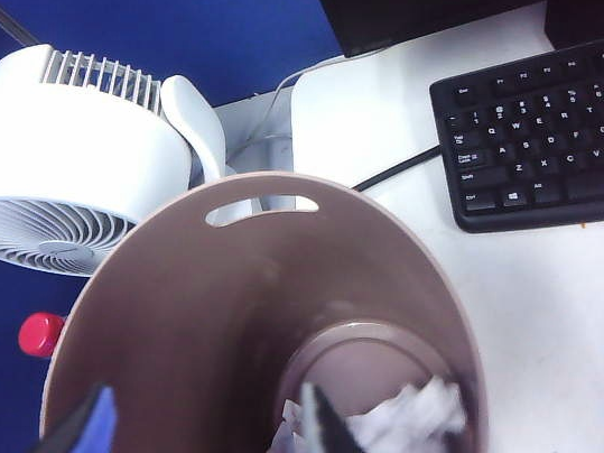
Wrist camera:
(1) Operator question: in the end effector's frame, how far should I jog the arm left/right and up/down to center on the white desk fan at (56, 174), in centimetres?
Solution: left: 14.2 cm, down: 9.8 cm
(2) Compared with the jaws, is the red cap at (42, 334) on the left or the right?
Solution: left
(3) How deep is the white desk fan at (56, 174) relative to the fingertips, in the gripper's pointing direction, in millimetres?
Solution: 271 mm
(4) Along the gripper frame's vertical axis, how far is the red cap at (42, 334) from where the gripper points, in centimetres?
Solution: down: 20.9 cm
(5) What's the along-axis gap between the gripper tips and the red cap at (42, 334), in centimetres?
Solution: 21.9 cm
